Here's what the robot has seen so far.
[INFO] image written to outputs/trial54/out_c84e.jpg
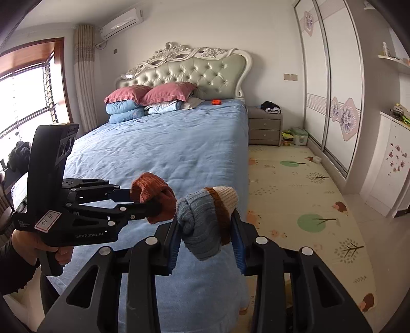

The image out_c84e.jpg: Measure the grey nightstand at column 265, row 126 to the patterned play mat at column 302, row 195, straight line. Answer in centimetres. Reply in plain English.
Best guess: 96.3 cm.
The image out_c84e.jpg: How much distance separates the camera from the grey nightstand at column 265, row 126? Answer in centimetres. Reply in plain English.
The grey nightstand at column 265, row 126 sits about 165.5 cm away.
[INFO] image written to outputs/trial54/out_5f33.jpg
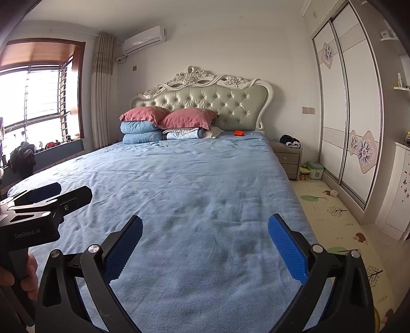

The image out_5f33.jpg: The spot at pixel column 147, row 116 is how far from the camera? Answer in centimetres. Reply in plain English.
Depth: 167.6 cm.
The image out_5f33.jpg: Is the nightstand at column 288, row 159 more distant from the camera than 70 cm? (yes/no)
yes
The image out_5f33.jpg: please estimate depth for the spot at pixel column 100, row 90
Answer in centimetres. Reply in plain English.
177.1 cm or so.
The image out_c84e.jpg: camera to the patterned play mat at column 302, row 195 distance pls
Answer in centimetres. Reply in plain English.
Roughly 99.4 cm from the viewpoint.
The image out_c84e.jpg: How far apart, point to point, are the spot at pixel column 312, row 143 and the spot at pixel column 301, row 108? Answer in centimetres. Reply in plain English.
Roughly 55.9 cm.
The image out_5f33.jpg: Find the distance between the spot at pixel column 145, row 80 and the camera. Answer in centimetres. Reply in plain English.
It's about 208.9 cm away.
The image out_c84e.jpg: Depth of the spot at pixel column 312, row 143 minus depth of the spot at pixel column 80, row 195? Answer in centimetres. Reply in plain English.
140.4 cm behind.
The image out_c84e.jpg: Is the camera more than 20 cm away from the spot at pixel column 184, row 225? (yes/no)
no
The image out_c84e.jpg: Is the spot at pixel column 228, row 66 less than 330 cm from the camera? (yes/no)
yes
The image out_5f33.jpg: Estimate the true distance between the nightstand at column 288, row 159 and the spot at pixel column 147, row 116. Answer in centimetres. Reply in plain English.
My estimate is 170.0 cm.
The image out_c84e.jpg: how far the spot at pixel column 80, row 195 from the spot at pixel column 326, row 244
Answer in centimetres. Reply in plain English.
Straight line: 104.0 cm.
